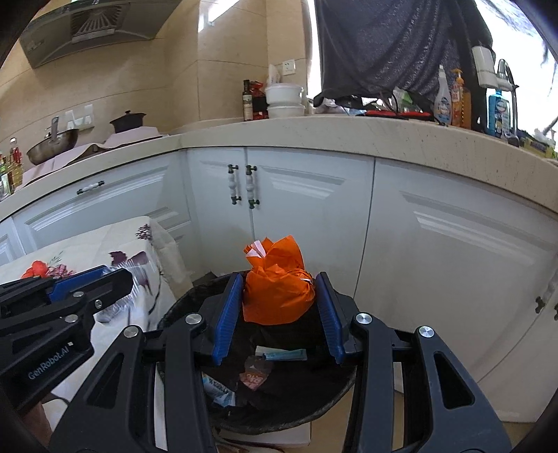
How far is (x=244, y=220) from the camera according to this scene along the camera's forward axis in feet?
2.15

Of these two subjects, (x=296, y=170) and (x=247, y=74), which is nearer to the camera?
(x=296, y=170)

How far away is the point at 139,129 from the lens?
0.75m

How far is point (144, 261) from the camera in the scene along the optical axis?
0.28 m

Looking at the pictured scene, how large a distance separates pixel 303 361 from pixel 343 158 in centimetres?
36.8

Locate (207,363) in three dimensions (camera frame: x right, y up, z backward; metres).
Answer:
(-0.026, -0.050, -0.062)

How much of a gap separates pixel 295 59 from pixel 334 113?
15.41 inches

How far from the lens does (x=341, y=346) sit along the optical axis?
67mm

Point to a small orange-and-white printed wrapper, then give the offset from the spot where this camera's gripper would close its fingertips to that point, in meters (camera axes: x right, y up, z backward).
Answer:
(253, 376), offset (-0.047, -0.223, -0.169)

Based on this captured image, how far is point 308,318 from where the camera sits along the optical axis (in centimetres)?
34.0

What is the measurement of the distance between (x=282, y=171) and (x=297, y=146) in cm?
9.3

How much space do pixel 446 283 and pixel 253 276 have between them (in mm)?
369

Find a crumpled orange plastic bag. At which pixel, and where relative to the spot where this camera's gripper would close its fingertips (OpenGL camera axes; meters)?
[276, 289], offset (-0.003, 0.004, 0.025)

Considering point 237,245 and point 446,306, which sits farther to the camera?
point 237,245

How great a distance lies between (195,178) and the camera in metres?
0.79

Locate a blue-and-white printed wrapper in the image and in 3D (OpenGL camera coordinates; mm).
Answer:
[218, 387], at (-92, -242, -243)

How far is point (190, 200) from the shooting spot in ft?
2.86

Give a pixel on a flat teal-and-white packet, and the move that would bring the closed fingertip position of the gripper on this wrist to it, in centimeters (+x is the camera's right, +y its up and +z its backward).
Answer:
[283,354], offset (0.4, -19.5, -20.4)

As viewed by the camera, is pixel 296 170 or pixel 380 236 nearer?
pixel 380 236

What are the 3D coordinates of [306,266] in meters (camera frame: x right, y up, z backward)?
(0.066, -0.105, -0.537)

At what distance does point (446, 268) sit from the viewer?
285 millimetres
